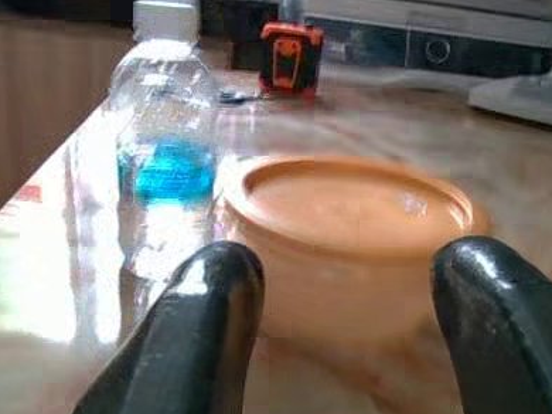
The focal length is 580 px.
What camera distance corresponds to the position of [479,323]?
81 millimetres

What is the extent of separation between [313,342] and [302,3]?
1.062 meters

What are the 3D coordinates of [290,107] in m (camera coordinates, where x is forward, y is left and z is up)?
(0.777, -0.020, 0.135)

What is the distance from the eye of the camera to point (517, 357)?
6.6cm

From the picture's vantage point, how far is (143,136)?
27.3 cm

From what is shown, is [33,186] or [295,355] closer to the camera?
[295,355]

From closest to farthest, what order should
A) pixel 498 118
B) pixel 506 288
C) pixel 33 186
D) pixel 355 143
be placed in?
pixel 506 288
pixel 33 186
pixel 355 143
pixel 498 118

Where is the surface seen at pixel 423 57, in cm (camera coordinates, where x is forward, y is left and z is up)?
(116.5, -30.6, 30.9)

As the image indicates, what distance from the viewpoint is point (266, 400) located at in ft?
0.715

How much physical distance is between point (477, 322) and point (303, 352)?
0.572 ft

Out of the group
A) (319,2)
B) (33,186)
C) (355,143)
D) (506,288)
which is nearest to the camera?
(506,288)

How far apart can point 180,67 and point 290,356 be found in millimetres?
141

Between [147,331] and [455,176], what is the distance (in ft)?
1.616

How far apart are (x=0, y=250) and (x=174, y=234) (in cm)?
9.8

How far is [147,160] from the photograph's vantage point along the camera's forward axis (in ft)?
0.889

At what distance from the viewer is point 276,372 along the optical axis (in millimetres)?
235

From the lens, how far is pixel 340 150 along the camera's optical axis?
22.71 inches

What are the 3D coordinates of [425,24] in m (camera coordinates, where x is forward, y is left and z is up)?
(1.150, -0.305, 0.372)

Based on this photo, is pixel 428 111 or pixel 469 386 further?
pixel 428 111

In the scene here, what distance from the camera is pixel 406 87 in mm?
1106

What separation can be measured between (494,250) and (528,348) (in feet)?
0.085

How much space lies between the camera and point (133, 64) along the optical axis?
27.1cm

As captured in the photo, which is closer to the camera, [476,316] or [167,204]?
[476,316]
